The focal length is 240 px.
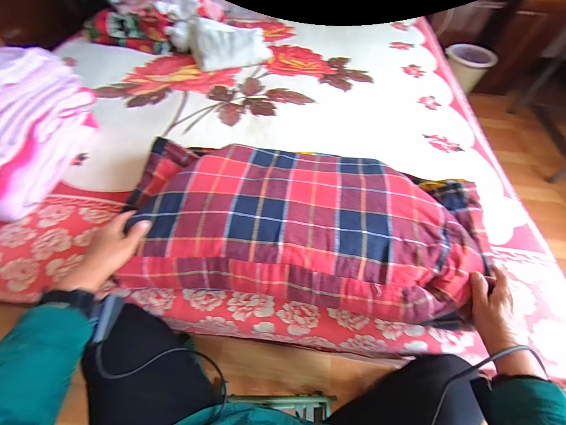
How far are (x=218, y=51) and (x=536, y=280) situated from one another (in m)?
1.207

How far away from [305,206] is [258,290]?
185 mm

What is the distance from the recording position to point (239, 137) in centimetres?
74.8

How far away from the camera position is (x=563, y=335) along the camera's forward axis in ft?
1.588

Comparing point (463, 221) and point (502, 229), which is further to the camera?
point (502, 229)

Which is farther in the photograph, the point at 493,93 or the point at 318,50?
the point at 493,93

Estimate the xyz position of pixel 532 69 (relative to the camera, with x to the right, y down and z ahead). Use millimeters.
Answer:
(1457, -836, 1412)

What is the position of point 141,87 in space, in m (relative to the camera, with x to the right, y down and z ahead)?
(-0.522, -0.461, 0.889)

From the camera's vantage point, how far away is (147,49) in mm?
1051

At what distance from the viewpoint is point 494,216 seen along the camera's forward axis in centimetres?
61.6

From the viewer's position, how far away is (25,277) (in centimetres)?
51.1

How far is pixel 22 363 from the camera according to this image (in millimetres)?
260

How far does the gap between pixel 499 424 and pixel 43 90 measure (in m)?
1.061

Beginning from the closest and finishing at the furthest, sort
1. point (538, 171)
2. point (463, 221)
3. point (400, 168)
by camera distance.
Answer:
point (463, 221), point (400, 168), point (538, 171)

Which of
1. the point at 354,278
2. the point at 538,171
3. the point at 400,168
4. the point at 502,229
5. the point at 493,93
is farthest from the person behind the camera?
the point at 493,93

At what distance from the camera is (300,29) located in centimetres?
122.7

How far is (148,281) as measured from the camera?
444mm

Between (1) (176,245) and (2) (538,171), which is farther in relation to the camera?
(2) (538,171)

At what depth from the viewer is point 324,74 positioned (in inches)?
38.65

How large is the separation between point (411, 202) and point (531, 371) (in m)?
0.294

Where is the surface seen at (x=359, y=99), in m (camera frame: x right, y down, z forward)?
(0.284, -0.422, 0.901)

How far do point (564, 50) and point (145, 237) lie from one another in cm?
214.8

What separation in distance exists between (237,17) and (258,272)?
1362 millimetres
